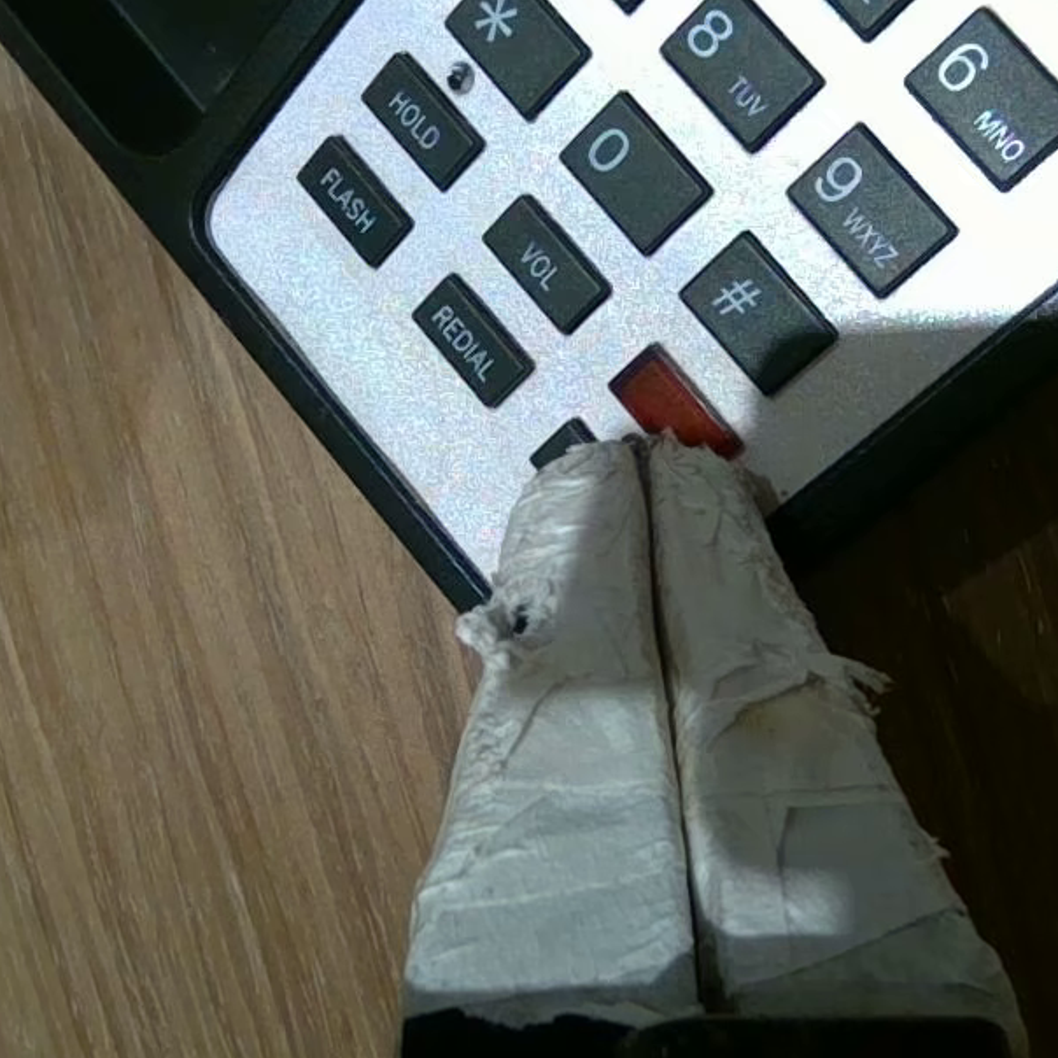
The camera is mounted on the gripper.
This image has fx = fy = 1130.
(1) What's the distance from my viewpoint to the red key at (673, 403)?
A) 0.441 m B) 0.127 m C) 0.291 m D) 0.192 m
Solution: B
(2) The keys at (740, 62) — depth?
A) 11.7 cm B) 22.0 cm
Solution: A
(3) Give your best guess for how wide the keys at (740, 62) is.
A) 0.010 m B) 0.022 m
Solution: A
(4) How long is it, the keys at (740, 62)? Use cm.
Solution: 1.5 cm
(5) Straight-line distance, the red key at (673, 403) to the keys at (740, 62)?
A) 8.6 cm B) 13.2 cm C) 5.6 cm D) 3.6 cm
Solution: D
